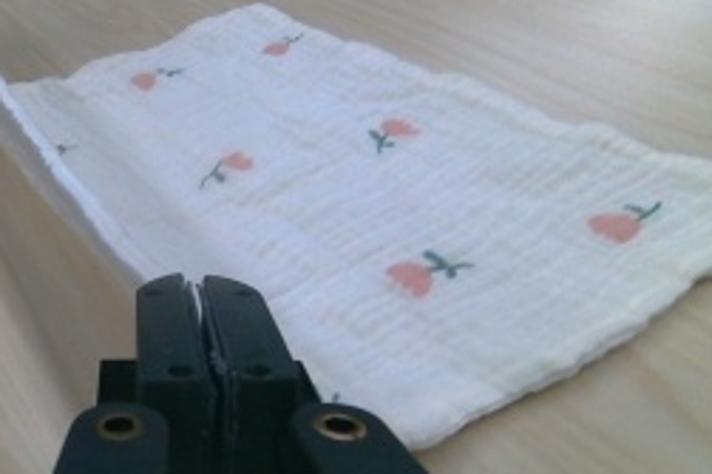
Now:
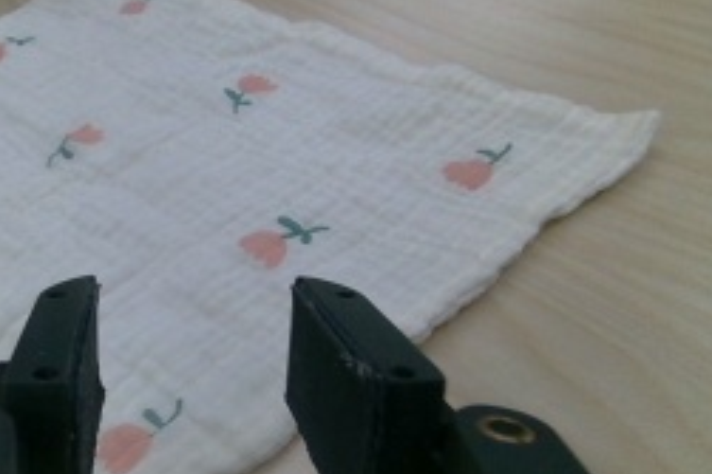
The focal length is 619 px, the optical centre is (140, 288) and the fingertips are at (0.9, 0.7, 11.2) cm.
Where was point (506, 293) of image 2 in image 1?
[646, 344]
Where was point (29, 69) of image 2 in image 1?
[179, 98]
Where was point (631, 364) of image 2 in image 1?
out of view
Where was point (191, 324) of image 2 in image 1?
[343, 341]
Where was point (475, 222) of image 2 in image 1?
[623, 274]
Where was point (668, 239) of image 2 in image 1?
out of view
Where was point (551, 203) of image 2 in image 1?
[703, 262]
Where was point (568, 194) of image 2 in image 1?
out of view
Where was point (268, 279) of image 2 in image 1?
[415, 307]
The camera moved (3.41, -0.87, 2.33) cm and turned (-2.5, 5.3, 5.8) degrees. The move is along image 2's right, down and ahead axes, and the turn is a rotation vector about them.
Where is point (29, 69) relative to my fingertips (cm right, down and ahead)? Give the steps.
In image 1: (179, 98)
Lens distortion: small
Corrected for the turn = (179, 98) rotated by (2.5, -5.3, -5.8) degrees = (101, 68)
Disparity in x = 101 - 29 = 72 px
Pixels from centre = 101 - 140 = -39 px
Depth = (focal length · move right - pixels from centre · move ahead) / disparity = (619 · 3.41 - (-39) · 2.33) / 72 = (2110.79 - (-90.87)) / 72 = 2201.66 / 72 = 30.6 cm
Right of the camera = (x - centre x) · depth / focal length = (29 - 140) · 30.6 / 619 = -5.5 cm
Down from the camera = (y - centre y) · depth / focal length = (69 - 288) · 30.6 / 619 = -10.8 cm
From the fingertips = (right, down, depth) - fingertips = (-5.5, -10.8, 30.6) - (0.9, 0.7, 11.2) = (-6.4, -11.5, 19.4) cm
Would closing now pinch that exact spot? no
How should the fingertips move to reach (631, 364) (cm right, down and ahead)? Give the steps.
In image 1: out of view, so can't triangulate
Estimated depth ≈ 16.0 cm
Right of the camera = (x - centre x) · depth / focal length = (631 - 140) · 16.0 / 619 = 12.7 cm
Down from the camera = (y - centre y) · depth / focal length = (364 - 288) · 16.0 / 619 = 2.0 cm
From the fingertips = (right, down, depth) - fingertips = (12.7, 2.0, 16.0) - (0.9, 0.7, 11.2) = (11.8, 1.3, 4.8) cm
Would closing now pinch that exact spot? no
